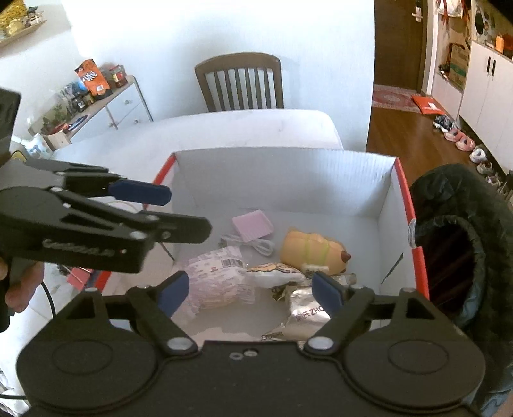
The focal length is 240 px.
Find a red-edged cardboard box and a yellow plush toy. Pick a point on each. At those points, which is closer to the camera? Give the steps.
Red-edged cardboard box: pixel (288, 179), depth: about 29.1 cm
Yellow plush toy: pixel (312, 248), depth: about 24.2 cm
Depths: 24.2 < 29.1
Answer: yellow plush toy
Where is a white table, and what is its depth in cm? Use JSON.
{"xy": [224, 128], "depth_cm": 52.6}
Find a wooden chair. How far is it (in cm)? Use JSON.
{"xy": [240, 83], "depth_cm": 110.0}
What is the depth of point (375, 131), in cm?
170.0
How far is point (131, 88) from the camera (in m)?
1.093
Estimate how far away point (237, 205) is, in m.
0.352
